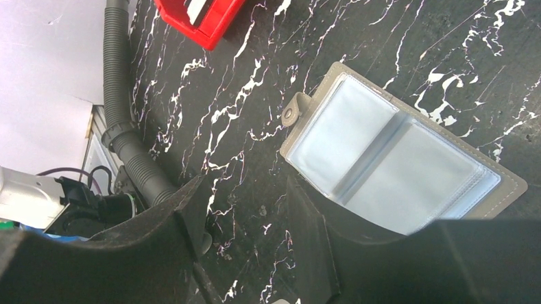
The along-axis distance from the fingertips to the red tray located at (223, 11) works out to 0.251 m.
The red tray is positioned to the gripper's left.
